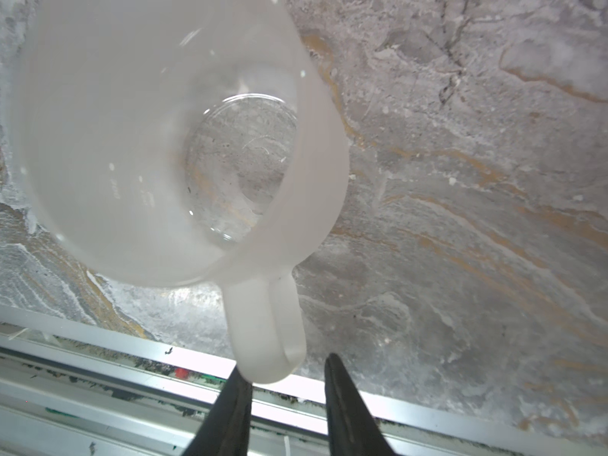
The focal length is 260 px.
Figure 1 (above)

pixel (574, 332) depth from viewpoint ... 13.1 cm
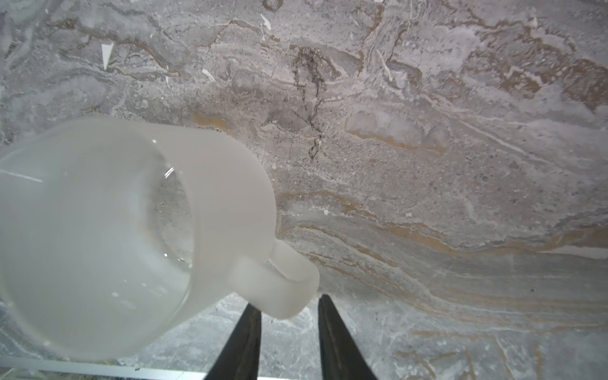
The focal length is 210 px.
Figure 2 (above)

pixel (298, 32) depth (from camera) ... 15.2 cm
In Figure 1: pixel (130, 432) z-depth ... 15.8 cm
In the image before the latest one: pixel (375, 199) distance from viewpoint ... 13.6 cm
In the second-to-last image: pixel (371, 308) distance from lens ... 13.9 cm
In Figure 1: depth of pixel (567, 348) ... 13.2 cm
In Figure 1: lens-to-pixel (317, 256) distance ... 14.0 cm
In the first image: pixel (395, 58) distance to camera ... 13.2 cm
